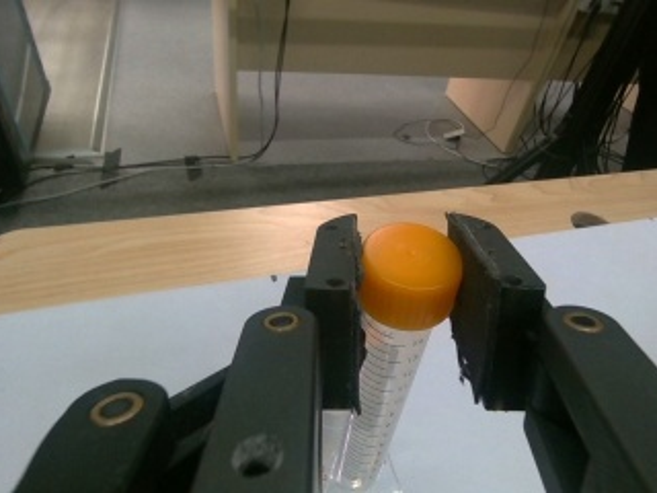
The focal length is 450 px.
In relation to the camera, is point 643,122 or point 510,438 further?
point 643,122

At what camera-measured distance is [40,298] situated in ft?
1.03

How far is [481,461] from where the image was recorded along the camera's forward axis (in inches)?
9.61

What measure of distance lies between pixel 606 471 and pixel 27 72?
5.917 ft

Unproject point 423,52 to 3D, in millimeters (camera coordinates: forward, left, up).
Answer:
(1479, -323, 653)

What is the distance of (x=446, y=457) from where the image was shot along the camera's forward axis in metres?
0.24

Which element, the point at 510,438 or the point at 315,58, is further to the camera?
the point at 315,58

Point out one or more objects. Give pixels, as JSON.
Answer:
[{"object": "orange cap", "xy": [411, 278]}]

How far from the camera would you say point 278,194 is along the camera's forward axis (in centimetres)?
150.1

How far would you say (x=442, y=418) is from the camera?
260 mm

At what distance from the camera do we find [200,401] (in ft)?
0.23

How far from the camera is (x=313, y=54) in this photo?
1.39m

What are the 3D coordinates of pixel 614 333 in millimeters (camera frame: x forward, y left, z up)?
(66, -44, -14)

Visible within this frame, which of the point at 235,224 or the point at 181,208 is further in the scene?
the point at 181,208

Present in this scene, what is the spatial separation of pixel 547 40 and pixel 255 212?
5.218ft

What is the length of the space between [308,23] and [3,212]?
3.347 feet

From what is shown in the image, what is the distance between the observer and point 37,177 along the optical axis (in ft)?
4.67

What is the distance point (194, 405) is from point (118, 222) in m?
0.35
